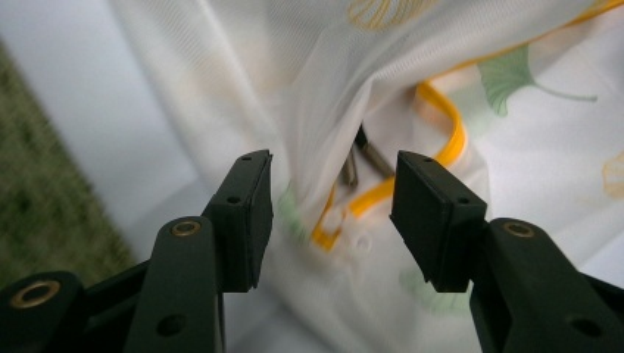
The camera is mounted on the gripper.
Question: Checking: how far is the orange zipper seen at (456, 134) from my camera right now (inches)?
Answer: About 5.5 in

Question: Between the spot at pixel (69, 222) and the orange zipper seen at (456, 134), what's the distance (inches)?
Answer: About 5.8 in

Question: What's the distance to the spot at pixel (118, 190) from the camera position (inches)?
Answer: About 4.8 in

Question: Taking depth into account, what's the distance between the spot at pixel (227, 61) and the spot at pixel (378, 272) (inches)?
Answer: About 4.4 in

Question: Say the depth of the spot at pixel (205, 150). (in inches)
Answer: About 5.2 in

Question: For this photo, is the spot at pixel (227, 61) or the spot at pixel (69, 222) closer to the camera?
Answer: The spot at pixel (69, 222)

